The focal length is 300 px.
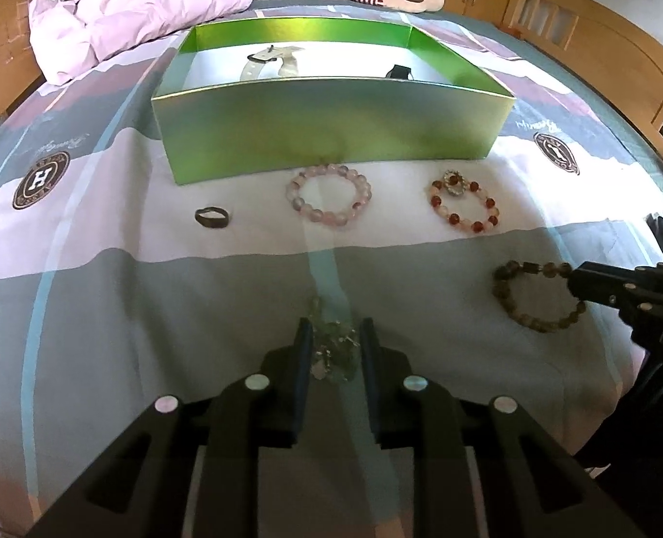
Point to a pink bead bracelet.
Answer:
(329, 195)

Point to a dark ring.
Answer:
(212, 216)

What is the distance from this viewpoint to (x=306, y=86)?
0.496 feet

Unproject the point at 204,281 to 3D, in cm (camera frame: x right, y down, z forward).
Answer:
(-7.0, 0.7, 15.4)

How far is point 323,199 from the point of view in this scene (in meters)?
0.193

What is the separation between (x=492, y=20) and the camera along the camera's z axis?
1040mm

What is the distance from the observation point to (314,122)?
17.6cm

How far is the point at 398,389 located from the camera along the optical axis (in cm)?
7.6

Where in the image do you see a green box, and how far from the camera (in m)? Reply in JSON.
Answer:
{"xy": [329, 130], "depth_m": 0.184}

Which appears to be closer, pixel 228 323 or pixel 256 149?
pixel 228 323

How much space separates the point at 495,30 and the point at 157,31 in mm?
1442

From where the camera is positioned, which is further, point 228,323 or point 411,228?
point 411,228

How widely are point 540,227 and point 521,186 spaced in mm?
50

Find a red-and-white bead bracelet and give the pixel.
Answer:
(463, 203)

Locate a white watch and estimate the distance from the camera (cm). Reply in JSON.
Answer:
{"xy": [265, 57], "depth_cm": 20.1}

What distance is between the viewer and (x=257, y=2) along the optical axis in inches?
23.48

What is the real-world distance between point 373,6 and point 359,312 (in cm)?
105.2

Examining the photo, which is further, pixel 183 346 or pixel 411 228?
pixel 411 228

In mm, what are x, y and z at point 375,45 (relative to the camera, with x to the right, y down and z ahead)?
(56, -284, 298)

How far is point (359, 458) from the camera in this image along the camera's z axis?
11.7 centimetres

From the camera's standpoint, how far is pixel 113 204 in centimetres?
16.7

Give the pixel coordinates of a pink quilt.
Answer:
[136, 10]

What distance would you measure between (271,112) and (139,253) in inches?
4.68
